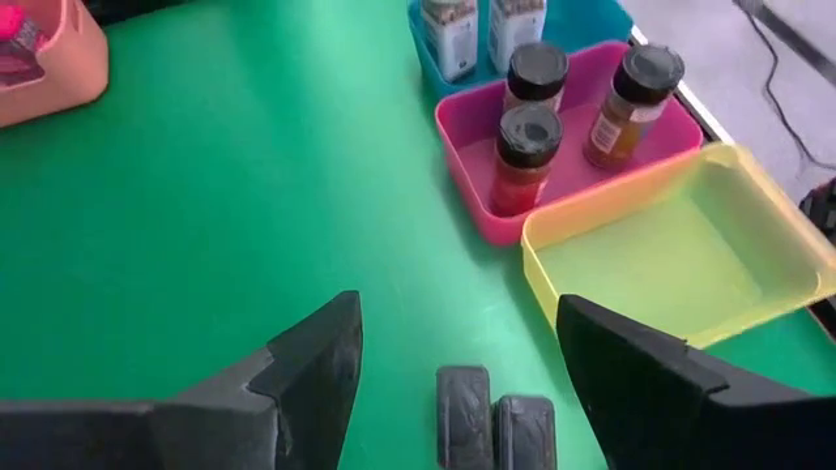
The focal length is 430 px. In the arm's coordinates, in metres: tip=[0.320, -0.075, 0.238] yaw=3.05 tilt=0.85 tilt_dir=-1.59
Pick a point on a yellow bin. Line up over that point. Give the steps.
Yellow bin: at (679, 266)
Where the gripper would land: (462, 396)
Offset right in the image ~ 0.186 m
Offset up in the image ~ 0.110 m
Image right, in the arm's axes = (cos(yaw), sin(yaw)) = (cos(3.05), sin(3.05)) = (-0.996, 0.091)
Image up, in the arm's axes = (-sin(yaw), cos(yaw)) = (-0.091, -0.996)
Move = offset right * image right + offset up * image up = 0.186 * (-0.996, 0.091) + 0.110 * (-0.091, -0.996) = (-0.195, -0.093) m
Target = tip + move = (0.320, -0.075) + (-0.195, -0.093) = (0.125, -0.168) m
Length of the move = sqrt((-0.195)**2 + (-0.093)**2) = 0.216 m
Lined up before moving (within 0.02 m)? 0.216 >= 0.02, so no
